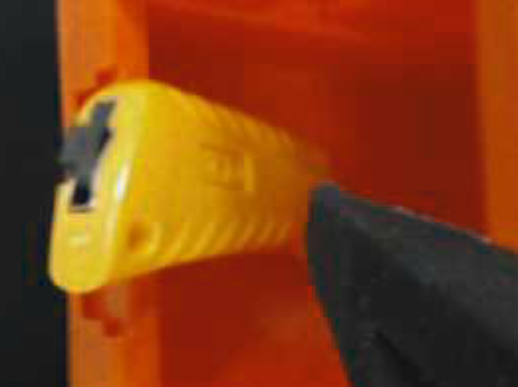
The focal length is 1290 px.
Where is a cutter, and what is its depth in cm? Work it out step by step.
Position in the image: (185, 203)
Opposite edges: (152, 80), (197, 261)
Span in the image = sqrt((197 - 152)^2 + (261 - 80)^2) = 187 px
True span ≈ 3.7 cm
Distance from the camera = focal length * true span / span in the image = 1290 * 3.7 / 187 = 25.5 cm
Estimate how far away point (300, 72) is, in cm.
32.1
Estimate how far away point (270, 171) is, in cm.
27.7
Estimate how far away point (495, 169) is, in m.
0.203
